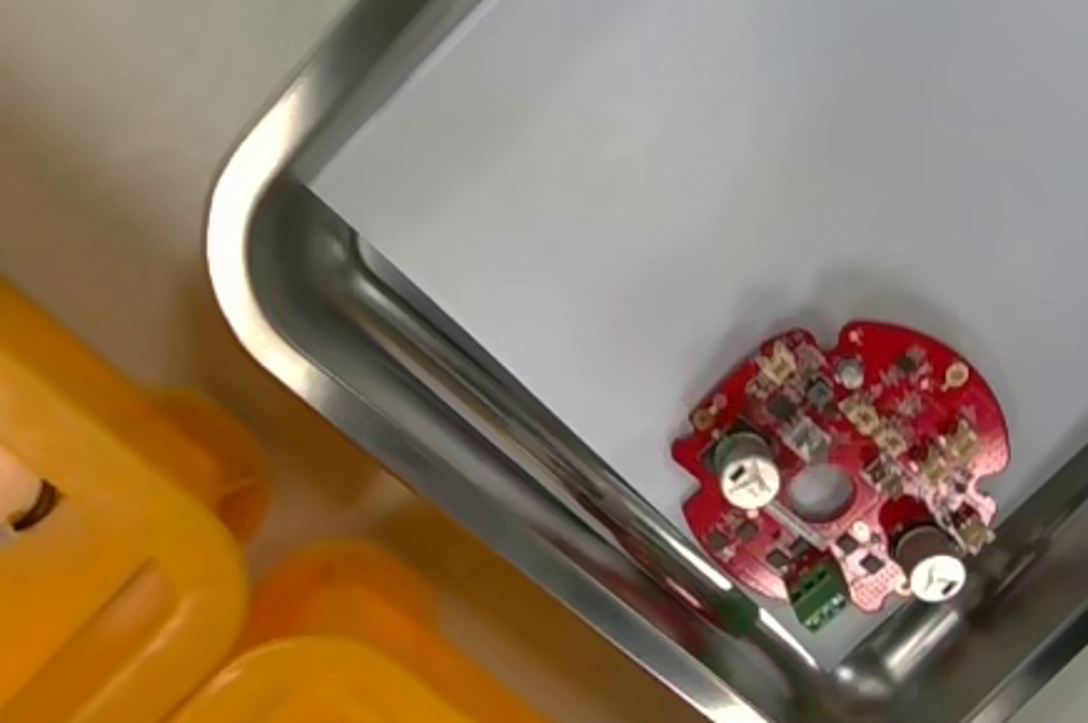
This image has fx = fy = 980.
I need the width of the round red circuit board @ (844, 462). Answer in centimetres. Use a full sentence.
To grasp the round red circuit board @ (844, 462), the gripper must open about 9.2 centimetres.

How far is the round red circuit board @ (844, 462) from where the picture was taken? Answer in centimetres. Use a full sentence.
The round red circuit board @ (844, 462) has a depth from the camera of 27.5 centimetres.

